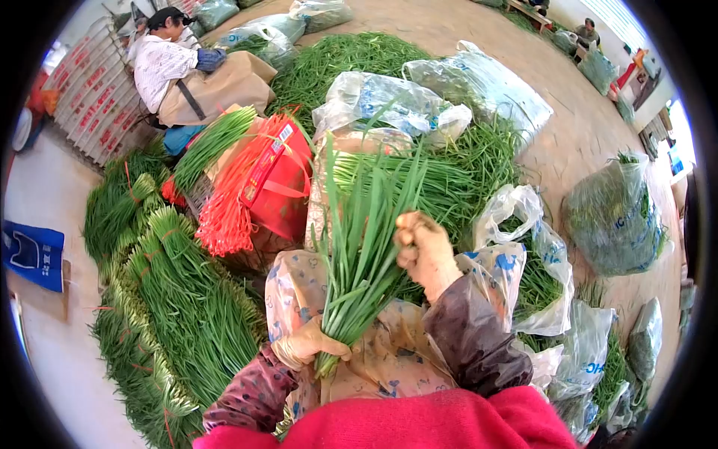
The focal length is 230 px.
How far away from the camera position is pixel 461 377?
261mm

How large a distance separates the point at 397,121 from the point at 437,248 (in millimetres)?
596

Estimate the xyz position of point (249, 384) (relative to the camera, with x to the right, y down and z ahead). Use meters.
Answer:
(-0.166, 0.252, 0.275)

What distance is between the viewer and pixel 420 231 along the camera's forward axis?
1.055 feet

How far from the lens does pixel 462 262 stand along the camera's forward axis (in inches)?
20.61

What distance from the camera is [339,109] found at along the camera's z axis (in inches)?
29.07

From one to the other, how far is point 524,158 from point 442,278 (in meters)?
1.219

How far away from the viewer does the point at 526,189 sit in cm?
64.3

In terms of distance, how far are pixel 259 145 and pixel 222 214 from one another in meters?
0.221

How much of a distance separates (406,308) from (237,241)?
444mm

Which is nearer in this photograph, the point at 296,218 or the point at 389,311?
the point at 389,311

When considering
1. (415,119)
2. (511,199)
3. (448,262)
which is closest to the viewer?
(448,262)

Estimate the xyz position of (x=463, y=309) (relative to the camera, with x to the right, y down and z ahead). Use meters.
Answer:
(0.153, 0.114, 0.274)

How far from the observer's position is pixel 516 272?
0.423 m

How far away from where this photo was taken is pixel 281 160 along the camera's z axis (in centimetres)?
61.9

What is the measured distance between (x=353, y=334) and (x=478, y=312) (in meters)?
0.201

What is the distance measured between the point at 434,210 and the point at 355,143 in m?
0.345

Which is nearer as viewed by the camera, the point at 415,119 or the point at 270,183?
the point at 270,183

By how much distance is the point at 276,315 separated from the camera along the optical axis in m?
0.445

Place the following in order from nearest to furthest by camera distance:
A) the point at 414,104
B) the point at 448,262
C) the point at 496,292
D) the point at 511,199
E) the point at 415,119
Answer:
1. the point at 448,262
2. the point at 496,292
3. the point at 511,199
4. the point at 415,119
5. the point at 414,104

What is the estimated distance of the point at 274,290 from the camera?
45.6cm

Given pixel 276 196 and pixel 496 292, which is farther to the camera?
pixel 276 196

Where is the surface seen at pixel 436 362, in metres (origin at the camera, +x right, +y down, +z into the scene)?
(0.141, 0.227, 0.318)
